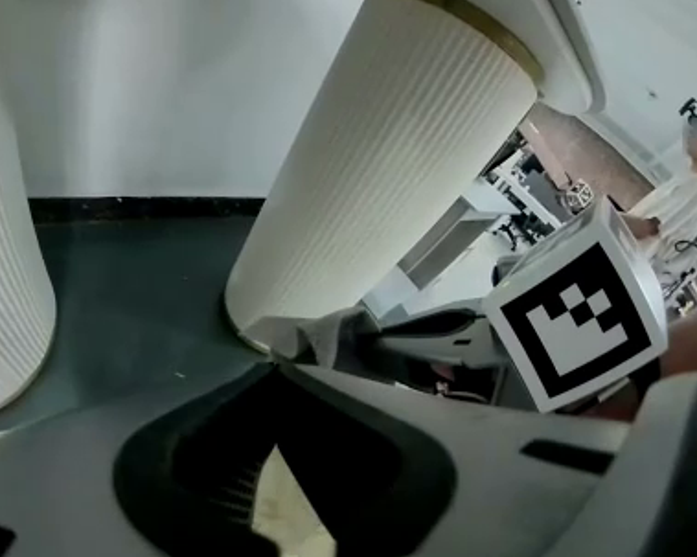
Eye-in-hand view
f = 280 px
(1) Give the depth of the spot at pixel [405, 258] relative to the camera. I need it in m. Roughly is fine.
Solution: Approx. 1.16 meters
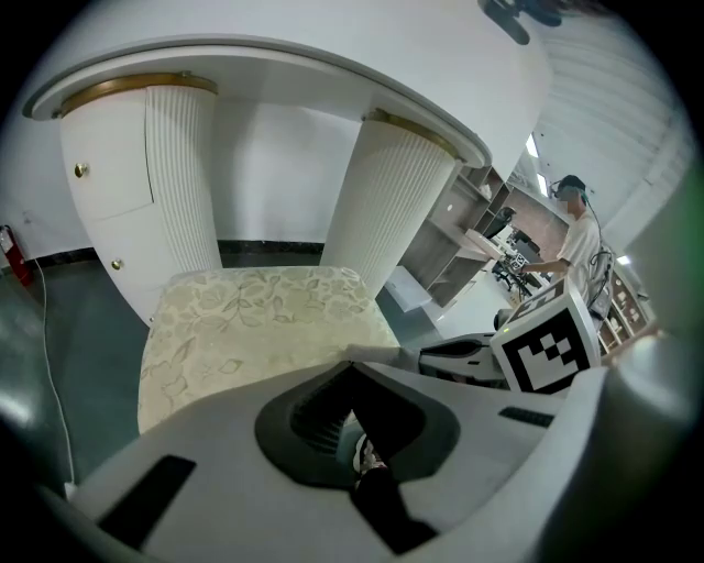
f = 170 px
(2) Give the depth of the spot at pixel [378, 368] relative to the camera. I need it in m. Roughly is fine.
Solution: Approx. 0.10 meters
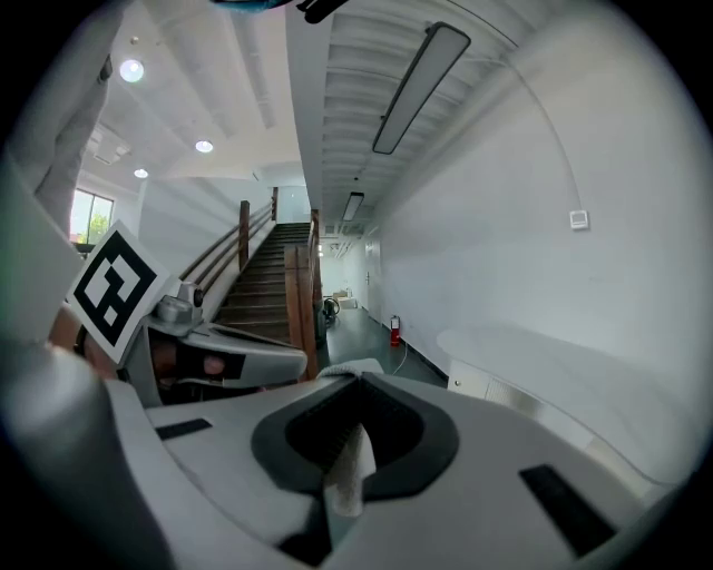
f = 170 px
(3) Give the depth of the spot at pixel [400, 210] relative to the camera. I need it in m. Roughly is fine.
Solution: Approx. 2.26 meters
